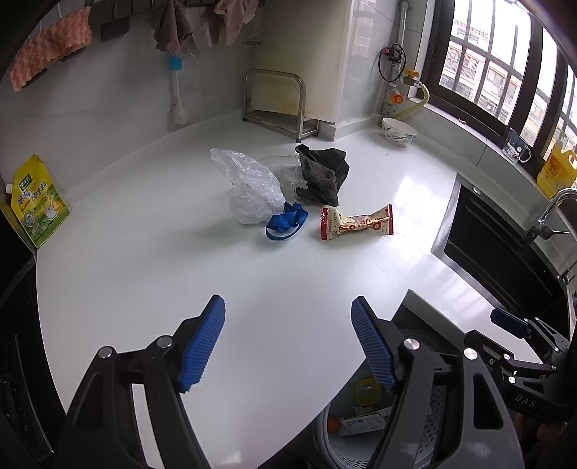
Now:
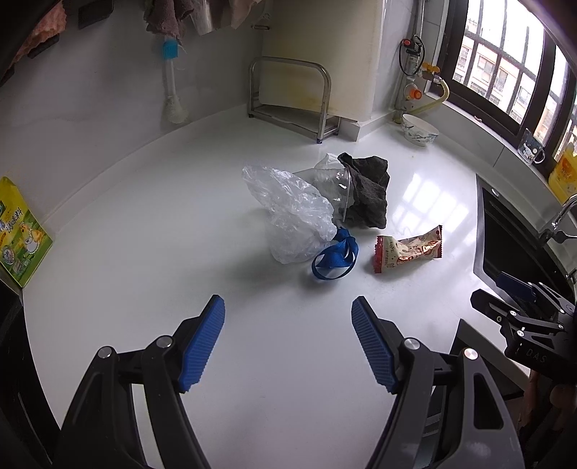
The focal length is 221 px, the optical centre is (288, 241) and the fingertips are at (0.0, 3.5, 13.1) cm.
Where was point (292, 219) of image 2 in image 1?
[246, 188]
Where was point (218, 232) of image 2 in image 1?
[199, 205]
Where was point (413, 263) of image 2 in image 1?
[361, 236]
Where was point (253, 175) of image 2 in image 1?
[218, 155]
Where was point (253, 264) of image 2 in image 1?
[220, 226]
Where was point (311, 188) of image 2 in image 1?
[258, 165]
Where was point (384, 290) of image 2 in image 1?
[328, 254]
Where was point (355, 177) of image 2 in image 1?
[304, 161]
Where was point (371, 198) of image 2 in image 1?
[318, 178]
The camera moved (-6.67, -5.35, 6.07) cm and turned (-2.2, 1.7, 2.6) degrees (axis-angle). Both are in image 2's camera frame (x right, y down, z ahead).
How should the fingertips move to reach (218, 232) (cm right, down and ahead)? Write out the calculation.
Same point in image 1: (199, 205)
Lens distortion: too large to triangulate
Depth by eye ≈ 26.8 cm
Right of the camera ≈ -8.8 cm
Down from the camera ≈ -1.1 cm
Offset = (right, down, depth) - fingertips = (-8.8, -1.1, 26.8) - (0.0, 3.5, 13.1) = (-8.8, -4.6, 13.7) cm
Between the fingers? no
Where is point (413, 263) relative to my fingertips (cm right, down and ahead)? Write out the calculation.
Same point in image 1: (361, 236)
Lens distortion: too large to triangulate
Depth by eye ≈ 26.1 cm
Right of the camera ≈ 16.7 cm
Down from the camera ≈ 2.9 cm
Offset = (right, down, depth) - fingertips = (16.7, 2.9, 26.1) - (0.0, 3.5, 13.1) = (16.7, -0.6, 13.0) cm
Between the fingers? no
